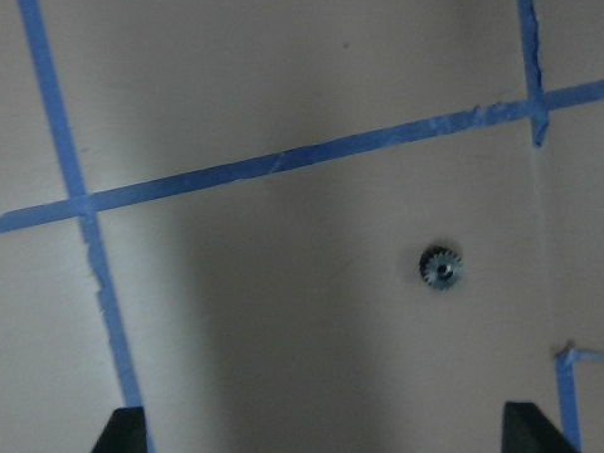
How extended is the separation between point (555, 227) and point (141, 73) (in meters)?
0.245

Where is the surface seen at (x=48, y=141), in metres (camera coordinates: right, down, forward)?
(-0.136, -0.045, 0.309)

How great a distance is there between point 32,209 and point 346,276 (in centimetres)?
18.0

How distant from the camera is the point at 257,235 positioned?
33.2cm

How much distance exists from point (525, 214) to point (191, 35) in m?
0.208

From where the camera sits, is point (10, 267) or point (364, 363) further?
point (364, 363)

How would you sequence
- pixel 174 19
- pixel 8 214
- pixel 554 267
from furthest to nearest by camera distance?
1. pixel 554 267
2. pixel 8 214
3. pixel 174 19

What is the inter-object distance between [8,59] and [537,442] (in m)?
0.294

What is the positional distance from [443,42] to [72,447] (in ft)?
1.062

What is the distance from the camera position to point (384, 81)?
0.309 metres

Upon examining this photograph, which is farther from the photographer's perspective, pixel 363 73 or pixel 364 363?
pixel 364 363

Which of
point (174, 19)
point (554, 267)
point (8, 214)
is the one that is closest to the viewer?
point (174, 19)

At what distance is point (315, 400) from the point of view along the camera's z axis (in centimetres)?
36.6

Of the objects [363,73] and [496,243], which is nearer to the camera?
[363,73]

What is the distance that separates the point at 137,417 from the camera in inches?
5.41

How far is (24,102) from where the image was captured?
30.2cm

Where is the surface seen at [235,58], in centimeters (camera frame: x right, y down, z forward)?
(-3.4, -8.7, 30.1)

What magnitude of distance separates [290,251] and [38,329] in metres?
0.155

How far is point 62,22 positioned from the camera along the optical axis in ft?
0.955

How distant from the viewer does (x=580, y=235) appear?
0.344 metres

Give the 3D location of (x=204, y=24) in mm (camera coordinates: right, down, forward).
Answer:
(-50, -103, 295)

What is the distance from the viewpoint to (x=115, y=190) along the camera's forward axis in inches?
12.56

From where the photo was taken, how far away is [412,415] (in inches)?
14.73
